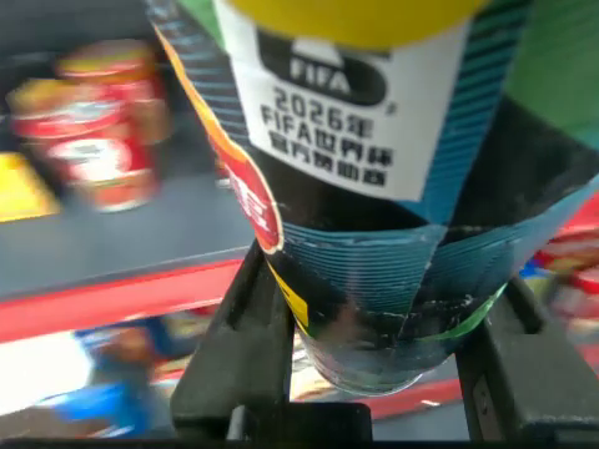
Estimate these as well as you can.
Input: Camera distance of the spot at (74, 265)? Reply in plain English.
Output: The z-distance from the camera to the spot at (74, 265) is 36.7 cm.
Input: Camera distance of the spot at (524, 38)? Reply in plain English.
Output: The z-distance from the camera to the spot at (524, 38) is 2.9 cm.
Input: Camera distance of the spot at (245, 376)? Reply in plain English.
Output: The z-distance from the camera to the spot at (245, 376) is 6.9 cm.
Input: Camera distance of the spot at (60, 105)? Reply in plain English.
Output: The z-distance from the camera to the spot at (60, 105) is 38.4 cm.
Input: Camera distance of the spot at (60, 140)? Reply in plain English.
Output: The z-distance from the camera to the spot at (60, 140) is 35.3 cm.
